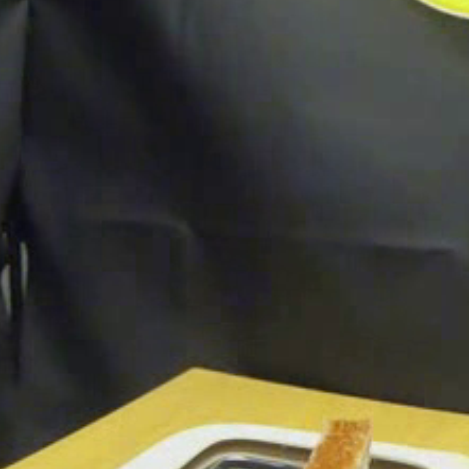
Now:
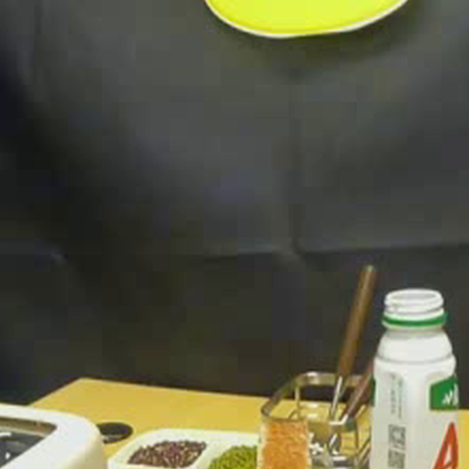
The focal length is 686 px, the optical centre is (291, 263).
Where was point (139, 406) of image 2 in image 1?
[271, 406]
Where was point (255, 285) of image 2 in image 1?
[417, 285]
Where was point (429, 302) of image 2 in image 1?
out of view
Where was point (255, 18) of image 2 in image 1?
out of view
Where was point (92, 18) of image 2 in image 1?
out of view
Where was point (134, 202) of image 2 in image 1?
[287, 181]
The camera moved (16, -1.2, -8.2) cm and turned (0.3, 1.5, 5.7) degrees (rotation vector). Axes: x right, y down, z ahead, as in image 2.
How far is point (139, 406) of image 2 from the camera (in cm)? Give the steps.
Same point in image 1: (271, 406)
Lens distortion: too large to triangulate
Estimated depth ≈ 77.3 cm
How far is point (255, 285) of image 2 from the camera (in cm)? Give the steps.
Same point in image 1: (417, 285)
Lens distortion: small
With the camera's turn undone = (417, 285) rotated by (-0.3, -1.5, -5.7) degrees = (400, 277)
Parallax in x = 400 − 255 = 145 px
Pixels from centre = 400 − 291 = 109 px
Depth = (focal length × move right − pixels from centre × move ahead) / parallax = (686 × 16 − 109 × (-8.2)) / 145 = (10976 − (-893.8)) / 145 = 11869.8 / 145 = 81.9 cm
